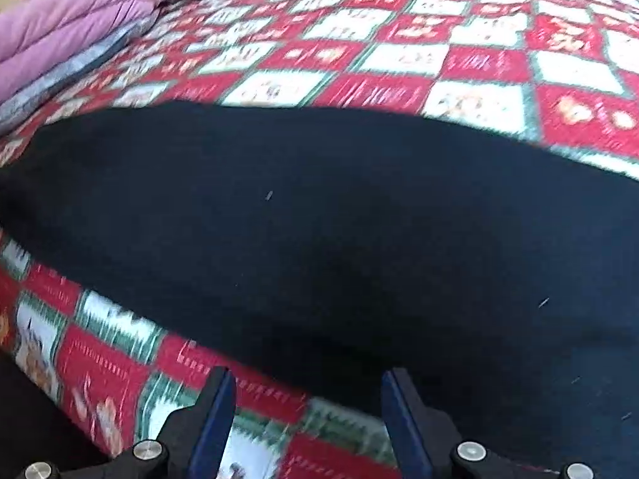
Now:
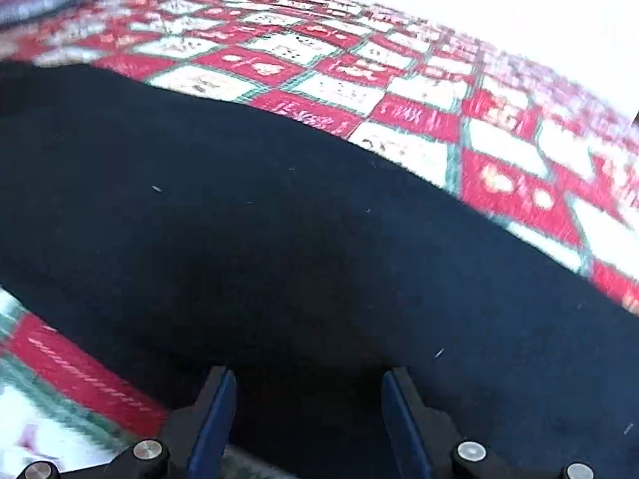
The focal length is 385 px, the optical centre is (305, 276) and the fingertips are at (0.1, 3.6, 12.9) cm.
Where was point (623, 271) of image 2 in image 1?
out of view
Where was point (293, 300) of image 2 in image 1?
[405, 279]
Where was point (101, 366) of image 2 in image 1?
[243, 366]
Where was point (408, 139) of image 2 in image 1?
[482, 89]
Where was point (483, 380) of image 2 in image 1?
[587, 324]
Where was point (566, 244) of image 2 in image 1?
out of view
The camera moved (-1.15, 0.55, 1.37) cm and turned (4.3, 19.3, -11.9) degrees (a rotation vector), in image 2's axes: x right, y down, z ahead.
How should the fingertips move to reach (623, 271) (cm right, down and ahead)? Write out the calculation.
Same point in image 1: out of view, so can't triangulate
Depth by eye ≈ 20.0 cm
Right of the camera ≈ 22.2 cm
Down from the camera ≈ -0.3 cm
From the fingertips = (right, down, depth) - fingertips = (22.2, -0.3, 20.0) - (0.1, 3.6, 12.9) = (22.1, -3.9, 7.1) cm
Would the fingertips close on that exact spot? no
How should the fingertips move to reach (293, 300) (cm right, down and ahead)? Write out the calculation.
Same point in image 1: (405, 279)
Lens distortion: too large to triangulate
Depth by eye ≈ 15.3 cm
Right of the camera = (x - centre x) * depth / focal length = (293 - 305) * 15.3 / 385 = -0.5 cm
Down from the camera = (y - centre y) * depth / focal length = (300 - 276) * 15.3 / 385 = 1.0 cm
From the fingertips = (right, down, depth) - fingertips = (-0.5, 1.0, 15.3) - (0.1, 3.6, 12.9) = (-0.6, -2.6, 2.4) cm
Would the fingertips close on that exact spot? no
